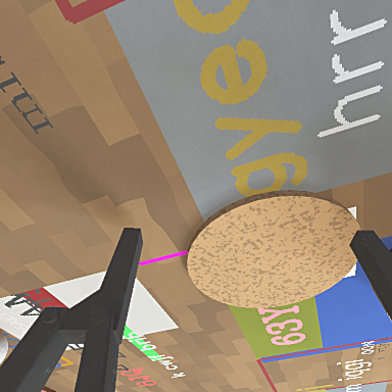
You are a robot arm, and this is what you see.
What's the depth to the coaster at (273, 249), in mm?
Around 131 millimeters.
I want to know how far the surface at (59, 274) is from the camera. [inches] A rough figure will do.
Around 6 inches.
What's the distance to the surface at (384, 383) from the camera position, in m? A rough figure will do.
Around 0.27 meters.
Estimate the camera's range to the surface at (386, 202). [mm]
Around 119 millimeters.
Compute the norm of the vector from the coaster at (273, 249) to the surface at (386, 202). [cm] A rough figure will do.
Around 5 centimeters.
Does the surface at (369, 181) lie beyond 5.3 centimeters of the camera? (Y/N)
Y.
